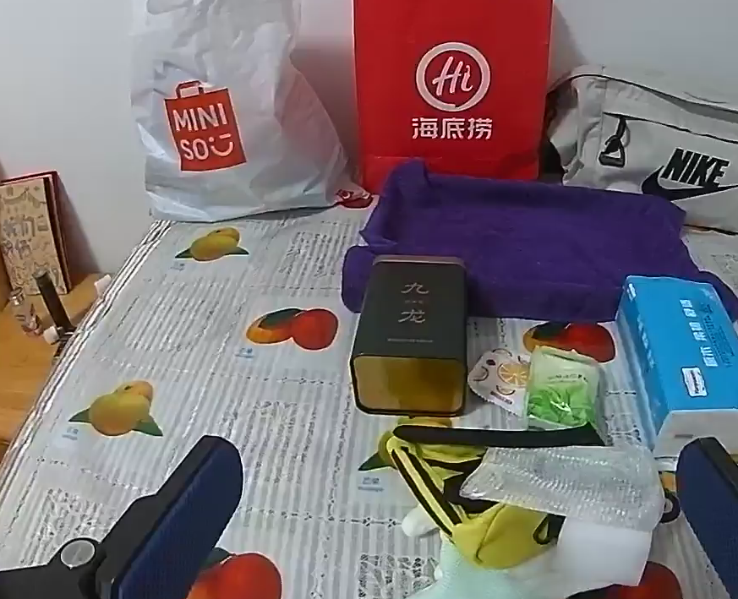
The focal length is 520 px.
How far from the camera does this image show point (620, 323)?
0.430 m

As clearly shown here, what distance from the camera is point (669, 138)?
0.535 meters

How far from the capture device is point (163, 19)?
44.8cm

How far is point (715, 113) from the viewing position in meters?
0.523

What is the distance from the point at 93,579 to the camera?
6.8 centimetres

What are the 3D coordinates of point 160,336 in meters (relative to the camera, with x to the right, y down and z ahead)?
(-0.200, 0.035, 0.467)

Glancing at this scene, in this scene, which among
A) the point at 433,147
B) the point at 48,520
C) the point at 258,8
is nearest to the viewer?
the point at 48,520

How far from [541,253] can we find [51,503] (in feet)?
1.715

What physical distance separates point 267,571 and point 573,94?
24.14 inches

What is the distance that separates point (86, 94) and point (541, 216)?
2.346 feet

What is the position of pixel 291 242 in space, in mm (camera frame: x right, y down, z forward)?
(-89, -64, 582)

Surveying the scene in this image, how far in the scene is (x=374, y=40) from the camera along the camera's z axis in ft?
1.777

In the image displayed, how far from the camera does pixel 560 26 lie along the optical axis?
2.008 feet

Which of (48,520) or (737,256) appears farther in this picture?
(737,256)

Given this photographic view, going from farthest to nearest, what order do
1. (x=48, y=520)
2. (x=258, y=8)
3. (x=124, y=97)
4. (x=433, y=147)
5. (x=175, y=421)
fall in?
(x=124, y=97) > (x=433, y=147) > (x=258, y=8) > (x=175, y=421) > (x=48, y=520)

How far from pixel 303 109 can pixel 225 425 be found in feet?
1.164

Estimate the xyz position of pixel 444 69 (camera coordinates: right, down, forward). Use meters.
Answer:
(0.079, -0.265, 0.553)

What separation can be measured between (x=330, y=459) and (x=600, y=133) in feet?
1.632

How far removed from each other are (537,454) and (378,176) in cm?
44.5

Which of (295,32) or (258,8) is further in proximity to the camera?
(295,32)

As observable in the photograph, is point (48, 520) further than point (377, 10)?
No

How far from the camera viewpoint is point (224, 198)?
0.594 m

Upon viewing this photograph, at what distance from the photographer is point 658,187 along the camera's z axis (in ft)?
1.829
